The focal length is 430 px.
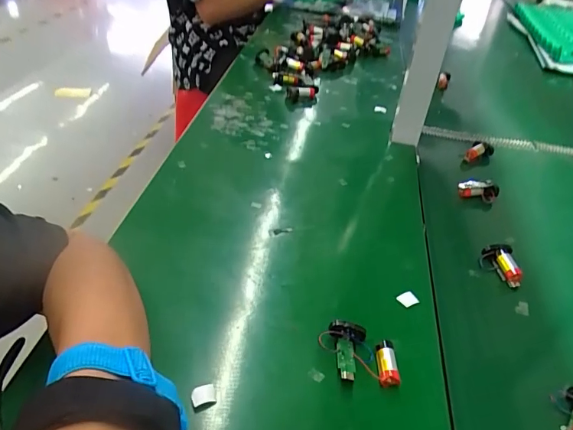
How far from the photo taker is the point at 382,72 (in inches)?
36.29

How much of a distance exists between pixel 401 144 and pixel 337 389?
1.368 ft

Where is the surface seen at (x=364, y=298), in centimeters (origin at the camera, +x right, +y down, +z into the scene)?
(7.7, 8.3, 43.1)

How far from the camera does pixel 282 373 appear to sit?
36.7 centimetres

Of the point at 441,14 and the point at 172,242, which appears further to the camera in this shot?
the point at 441,14

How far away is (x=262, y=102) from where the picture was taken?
71.8cm

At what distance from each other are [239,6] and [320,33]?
197 millimetres

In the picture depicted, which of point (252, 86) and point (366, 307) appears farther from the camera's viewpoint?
point (252, 86)

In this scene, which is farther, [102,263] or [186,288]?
[186,288]

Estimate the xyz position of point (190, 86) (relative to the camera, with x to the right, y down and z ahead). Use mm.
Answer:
(-283, -379, 1270)

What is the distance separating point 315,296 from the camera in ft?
1.41

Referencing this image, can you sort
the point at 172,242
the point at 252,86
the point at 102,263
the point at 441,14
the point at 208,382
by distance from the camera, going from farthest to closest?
the point at 252,86
the point at 441,14
the point at 172,242
the point at 208,382
the point at 102,263

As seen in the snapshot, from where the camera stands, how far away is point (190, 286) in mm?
432

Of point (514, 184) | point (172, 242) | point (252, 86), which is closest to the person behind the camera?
point (172, 242)

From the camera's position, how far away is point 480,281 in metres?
0.48

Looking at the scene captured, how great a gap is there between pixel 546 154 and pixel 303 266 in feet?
1.67

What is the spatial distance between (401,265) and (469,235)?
117 mm

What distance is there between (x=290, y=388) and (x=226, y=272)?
13.5 centimetres

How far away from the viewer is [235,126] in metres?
0.65

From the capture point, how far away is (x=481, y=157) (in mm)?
680

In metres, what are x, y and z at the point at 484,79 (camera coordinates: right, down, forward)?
(0.600, -0.411, 1.310)

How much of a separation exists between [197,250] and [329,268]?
142mm

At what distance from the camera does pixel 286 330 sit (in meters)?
0.40
